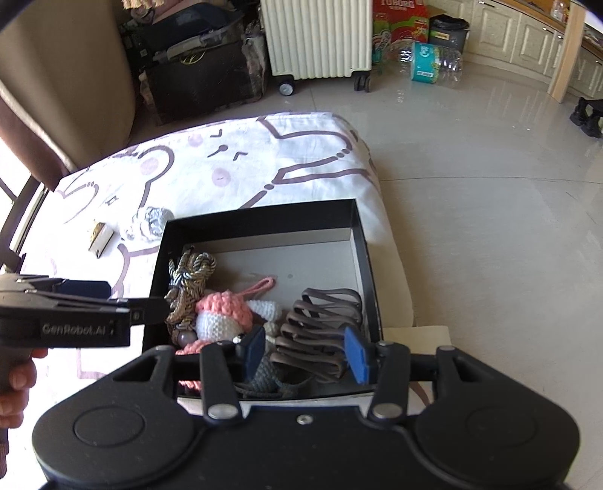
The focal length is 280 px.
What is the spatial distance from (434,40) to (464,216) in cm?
95.9

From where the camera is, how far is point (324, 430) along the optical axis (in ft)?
0.17

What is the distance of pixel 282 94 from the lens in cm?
86.2

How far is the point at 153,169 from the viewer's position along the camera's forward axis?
17.07 inches

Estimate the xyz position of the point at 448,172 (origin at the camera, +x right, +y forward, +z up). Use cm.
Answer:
(35.2, 61.3, 22.4)

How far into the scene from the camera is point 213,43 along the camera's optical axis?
66.7cm

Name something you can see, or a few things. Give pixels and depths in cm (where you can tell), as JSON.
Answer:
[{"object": "tissue pack", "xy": [100, 234], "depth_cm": 33.6}, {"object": "twisted rope", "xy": [188, 279]}, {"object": "crumpled white cloth", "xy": [149, 222], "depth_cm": 31.3}, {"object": "black box", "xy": [263, 222], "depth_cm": 28.4}]

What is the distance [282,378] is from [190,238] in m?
0.18

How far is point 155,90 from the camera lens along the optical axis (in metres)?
0.71

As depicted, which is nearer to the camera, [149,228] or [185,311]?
[185,311]

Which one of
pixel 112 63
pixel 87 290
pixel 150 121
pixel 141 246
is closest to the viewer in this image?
pixel 87 290

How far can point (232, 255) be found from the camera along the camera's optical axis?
317 millimetres

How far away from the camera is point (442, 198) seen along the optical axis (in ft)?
1.87

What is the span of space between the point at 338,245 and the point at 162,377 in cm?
26.4

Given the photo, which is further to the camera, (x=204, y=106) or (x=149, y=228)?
(x=204, y=106)

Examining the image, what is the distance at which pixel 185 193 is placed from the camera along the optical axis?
0.39 m

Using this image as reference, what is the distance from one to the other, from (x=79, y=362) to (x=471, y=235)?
715 millimetres

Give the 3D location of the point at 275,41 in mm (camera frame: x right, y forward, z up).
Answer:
(-102, 695, 708)
